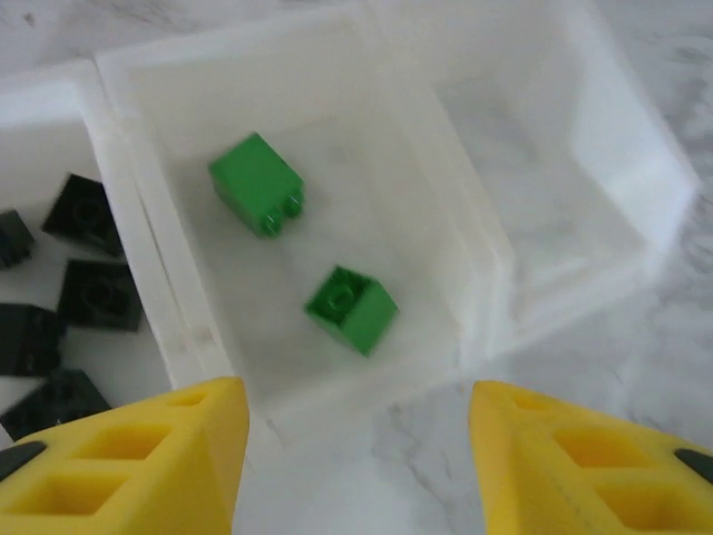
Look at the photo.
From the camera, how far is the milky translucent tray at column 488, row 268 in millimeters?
181 millimeters

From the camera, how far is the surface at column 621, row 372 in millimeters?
262 millimeters

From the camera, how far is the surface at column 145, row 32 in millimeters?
270 millimeters

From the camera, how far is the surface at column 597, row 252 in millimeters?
277 millimeters

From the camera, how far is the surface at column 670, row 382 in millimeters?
265 millimeters

